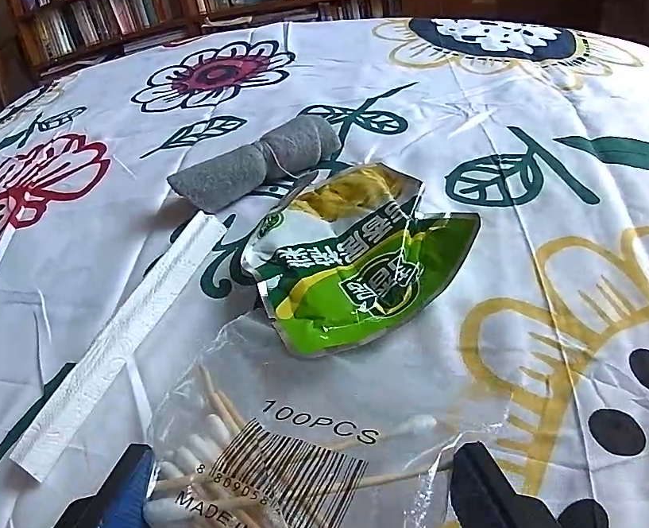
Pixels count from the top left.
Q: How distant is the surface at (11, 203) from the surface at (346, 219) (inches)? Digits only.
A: 9.8
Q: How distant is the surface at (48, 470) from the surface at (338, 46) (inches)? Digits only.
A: 15.4
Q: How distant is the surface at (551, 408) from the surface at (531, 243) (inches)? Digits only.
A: 3.1
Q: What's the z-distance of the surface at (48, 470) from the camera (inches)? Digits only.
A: 5.5
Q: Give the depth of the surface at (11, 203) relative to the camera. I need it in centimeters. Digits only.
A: 29.7
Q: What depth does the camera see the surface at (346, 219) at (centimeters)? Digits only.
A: 21.2
